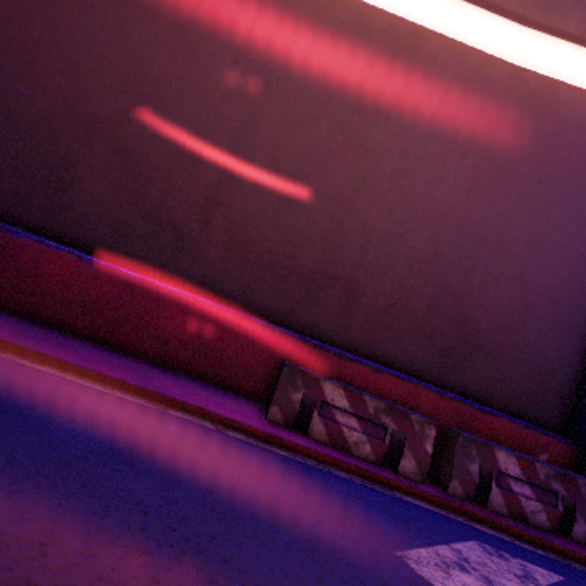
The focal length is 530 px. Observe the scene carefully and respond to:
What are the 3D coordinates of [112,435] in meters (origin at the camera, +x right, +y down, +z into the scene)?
(-1.93, 1.47, 5.60)

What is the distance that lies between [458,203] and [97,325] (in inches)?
275

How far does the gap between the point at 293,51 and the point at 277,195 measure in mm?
2724

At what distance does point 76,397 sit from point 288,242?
4.91 m

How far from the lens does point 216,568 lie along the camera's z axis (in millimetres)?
4144

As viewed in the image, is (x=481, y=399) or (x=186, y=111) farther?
(x=481, y=399)

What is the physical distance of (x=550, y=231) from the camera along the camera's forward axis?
10.7m

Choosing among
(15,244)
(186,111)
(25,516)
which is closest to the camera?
(25,516)

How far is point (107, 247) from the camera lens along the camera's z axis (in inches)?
351

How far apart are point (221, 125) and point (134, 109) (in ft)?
5.26

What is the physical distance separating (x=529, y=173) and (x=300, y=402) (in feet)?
20.6

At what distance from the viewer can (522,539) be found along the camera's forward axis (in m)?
8.47

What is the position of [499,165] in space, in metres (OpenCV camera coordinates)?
(3.87, -2.52, 10.49)

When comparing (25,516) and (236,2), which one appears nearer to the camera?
(25,516)

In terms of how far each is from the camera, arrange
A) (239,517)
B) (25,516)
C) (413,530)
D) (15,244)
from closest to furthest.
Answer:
(25,516), (239,517), (413,530), (15,244)

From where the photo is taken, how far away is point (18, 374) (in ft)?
19.9

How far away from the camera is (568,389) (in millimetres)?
10843

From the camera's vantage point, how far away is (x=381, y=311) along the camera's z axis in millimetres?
10281

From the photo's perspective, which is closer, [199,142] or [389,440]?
[389,440]

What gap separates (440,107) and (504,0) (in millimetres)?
2278

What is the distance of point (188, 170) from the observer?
9.17 meters

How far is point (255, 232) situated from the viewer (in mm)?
9657

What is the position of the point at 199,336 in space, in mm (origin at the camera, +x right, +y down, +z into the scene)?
(-1633, 697, 9027)
